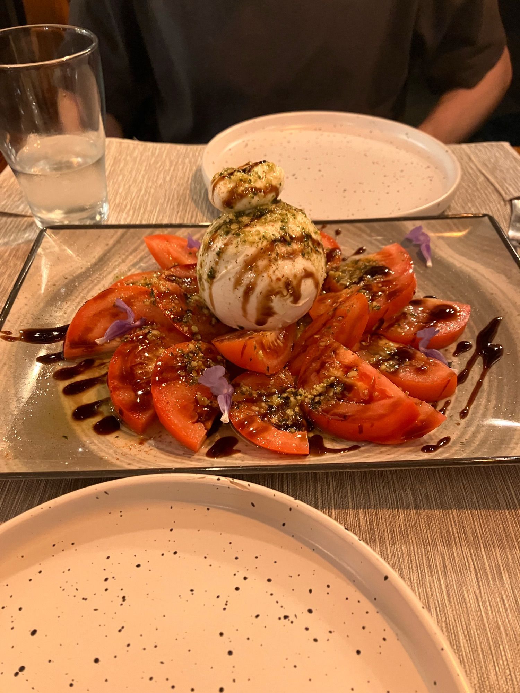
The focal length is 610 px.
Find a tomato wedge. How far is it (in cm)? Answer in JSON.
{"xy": [353, 397], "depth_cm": 31.7}
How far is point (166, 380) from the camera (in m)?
0.33
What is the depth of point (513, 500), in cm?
29.9
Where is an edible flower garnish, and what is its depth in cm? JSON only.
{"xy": [218, 388], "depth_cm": 32.4}
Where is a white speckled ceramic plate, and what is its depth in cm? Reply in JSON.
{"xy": [344, 163], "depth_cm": 52.6}
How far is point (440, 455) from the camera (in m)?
0.30
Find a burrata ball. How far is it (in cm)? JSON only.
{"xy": [260, 266], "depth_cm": 33.7}
